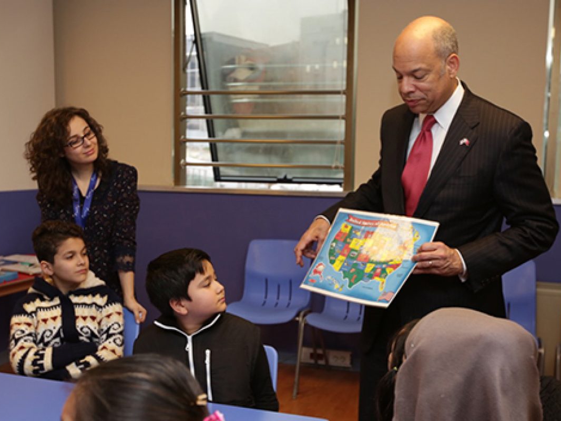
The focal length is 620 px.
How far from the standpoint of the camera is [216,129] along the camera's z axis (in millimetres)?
4923

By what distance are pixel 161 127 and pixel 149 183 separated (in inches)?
17.0

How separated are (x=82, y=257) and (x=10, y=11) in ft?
8.88

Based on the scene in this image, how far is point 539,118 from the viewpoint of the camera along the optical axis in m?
3.80

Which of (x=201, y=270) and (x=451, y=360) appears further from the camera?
(x=201, y=270)

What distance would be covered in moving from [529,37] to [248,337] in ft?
9.25

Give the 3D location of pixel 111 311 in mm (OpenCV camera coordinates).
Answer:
(-633, 378, 2347)

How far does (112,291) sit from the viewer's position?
2.41m

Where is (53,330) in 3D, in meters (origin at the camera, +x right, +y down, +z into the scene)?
(-0.83, 0.44, 2.28)

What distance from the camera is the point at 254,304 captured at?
161 inches

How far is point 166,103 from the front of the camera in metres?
4.61

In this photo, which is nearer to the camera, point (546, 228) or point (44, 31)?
point (546, 228)

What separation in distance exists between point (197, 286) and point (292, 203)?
7.53 ft

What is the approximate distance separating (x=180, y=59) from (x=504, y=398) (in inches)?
156

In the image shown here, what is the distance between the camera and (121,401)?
908 millimetres

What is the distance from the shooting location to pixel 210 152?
487 centimetres

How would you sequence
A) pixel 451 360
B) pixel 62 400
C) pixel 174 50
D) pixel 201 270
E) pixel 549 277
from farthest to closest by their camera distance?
pixel 174 50 > pixel 549 277 > pixel 201 270 > pixel 62 400 > pixel 451 360

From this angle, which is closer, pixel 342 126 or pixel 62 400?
pixel 62 400

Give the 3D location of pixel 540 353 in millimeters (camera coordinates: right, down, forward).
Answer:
(1366, 753, 3251)

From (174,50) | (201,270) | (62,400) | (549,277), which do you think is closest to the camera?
(62,400)

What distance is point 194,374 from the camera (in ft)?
6.41

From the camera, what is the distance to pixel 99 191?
8.69 feet

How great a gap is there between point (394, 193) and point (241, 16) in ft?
9.97
